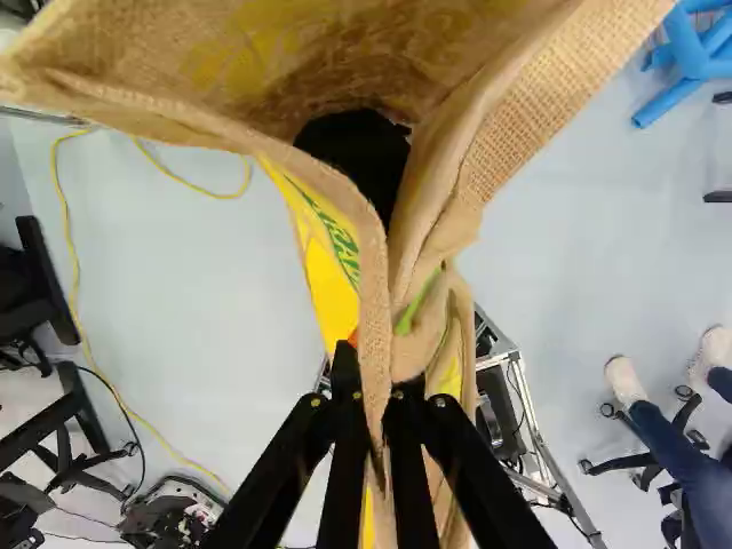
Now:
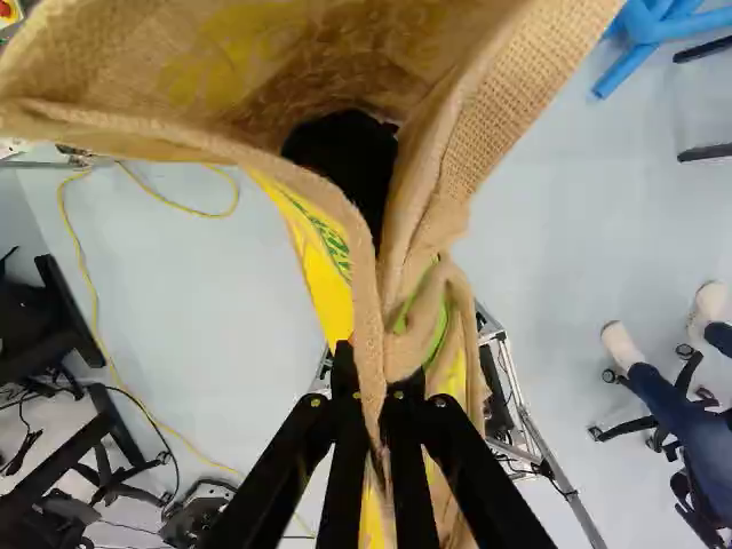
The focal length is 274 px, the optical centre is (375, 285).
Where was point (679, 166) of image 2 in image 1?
[704, 207]
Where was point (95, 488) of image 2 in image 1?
[52, 474]
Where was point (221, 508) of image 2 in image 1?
[189, 508]
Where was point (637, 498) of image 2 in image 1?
[616, 534]
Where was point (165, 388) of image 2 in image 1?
[141, 375]
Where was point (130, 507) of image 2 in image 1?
[89, 497]
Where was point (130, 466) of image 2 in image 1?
[94, 453]
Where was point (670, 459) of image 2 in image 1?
[665, 501]
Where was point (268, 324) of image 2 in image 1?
[263, 319]
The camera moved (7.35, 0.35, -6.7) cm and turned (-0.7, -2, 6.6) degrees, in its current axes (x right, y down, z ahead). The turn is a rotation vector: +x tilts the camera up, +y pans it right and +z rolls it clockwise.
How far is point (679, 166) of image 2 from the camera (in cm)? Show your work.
Match in image 1: (704, 207)
Lens distortion: too large to triangulate
Depth ≈ 101.2 cm
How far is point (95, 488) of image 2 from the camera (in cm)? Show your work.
Match in image 1: (52, 474)
Lens distortion: too large to triangulate
Depth ≈ 145.6 cm
